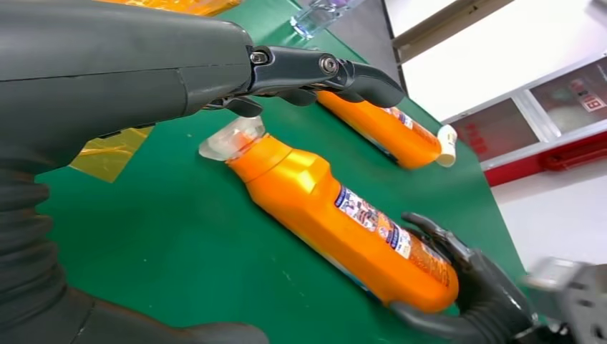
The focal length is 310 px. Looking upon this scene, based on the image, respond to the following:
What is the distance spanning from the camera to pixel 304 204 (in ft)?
0.748

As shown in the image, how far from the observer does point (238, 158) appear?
9.09 inches

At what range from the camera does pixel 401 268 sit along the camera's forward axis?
240 mm
